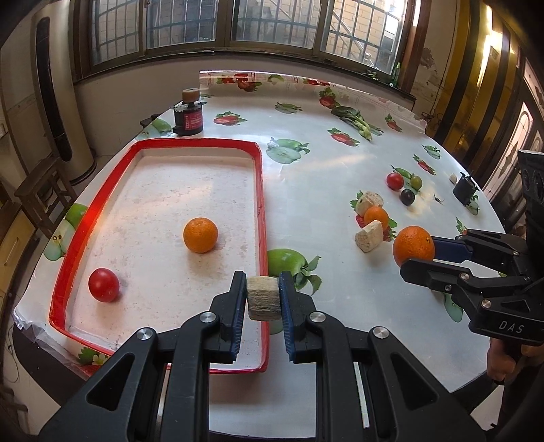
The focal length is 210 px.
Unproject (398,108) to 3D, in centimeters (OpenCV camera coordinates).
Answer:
(51.7, -42.9, 57.3)

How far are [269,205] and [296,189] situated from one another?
0.177ft

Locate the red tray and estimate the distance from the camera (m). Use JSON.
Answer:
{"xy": [259, 190], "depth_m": 0.240}

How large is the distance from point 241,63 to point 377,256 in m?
1.383

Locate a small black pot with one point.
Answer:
[464, 188]

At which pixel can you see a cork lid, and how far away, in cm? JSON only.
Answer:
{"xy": [191, 95], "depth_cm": 31.8}

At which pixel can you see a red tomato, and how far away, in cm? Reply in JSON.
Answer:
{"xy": [104, 285], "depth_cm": 14.0}

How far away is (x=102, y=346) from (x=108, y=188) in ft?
0.635

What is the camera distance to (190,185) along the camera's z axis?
267mm

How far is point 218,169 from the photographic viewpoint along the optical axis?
11.60 inches

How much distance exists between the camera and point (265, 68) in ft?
3.556

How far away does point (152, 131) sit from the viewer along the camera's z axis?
1.133 ft

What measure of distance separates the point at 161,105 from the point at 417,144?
5.308ft

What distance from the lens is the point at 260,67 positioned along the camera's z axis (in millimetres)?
1081

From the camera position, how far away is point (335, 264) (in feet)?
0.701

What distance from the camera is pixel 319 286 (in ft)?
0.642

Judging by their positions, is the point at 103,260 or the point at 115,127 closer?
the point at 103,260

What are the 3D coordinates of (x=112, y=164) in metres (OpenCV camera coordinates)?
(-0.233, -0.091, 0.257)

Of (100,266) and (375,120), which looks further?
(375,120)

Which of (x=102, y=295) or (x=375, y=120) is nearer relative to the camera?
(x=102, y=295)

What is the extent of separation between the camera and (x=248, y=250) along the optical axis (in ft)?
0.702
